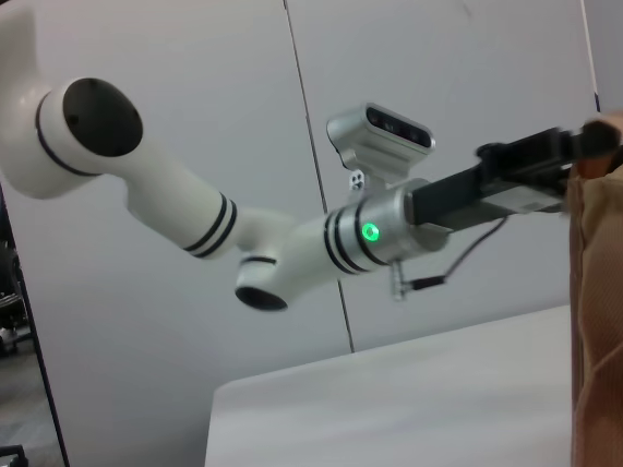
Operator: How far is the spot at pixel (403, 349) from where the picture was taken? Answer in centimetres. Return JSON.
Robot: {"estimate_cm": 86.0}
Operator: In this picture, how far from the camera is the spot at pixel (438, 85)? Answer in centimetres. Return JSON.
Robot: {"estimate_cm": 88.5}
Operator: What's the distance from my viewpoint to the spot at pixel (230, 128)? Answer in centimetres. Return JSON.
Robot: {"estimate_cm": 85.8}
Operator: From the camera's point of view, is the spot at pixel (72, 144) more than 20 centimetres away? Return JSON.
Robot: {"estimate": true}
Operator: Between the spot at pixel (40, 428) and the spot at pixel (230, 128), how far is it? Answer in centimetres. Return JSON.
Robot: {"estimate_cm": 306.8}
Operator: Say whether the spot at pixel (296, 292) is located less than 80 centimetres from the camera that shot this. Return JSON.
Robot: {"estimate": true}
